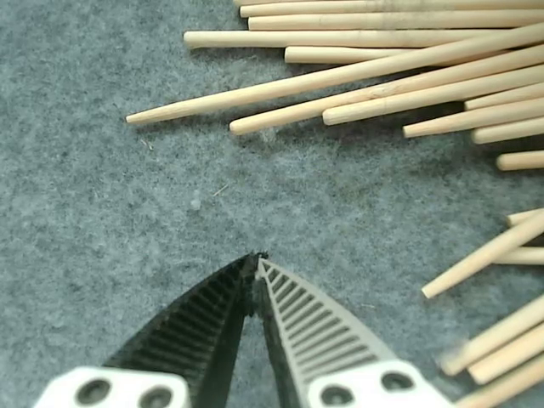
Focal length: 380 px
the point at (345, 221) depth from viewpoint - 5.3 in
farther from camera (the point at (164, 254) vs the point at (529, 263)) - the point at (164, 254)
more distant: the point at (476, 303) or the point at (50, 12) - the point at (50, 12)
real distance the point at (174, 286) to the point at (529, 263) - 4.7 in
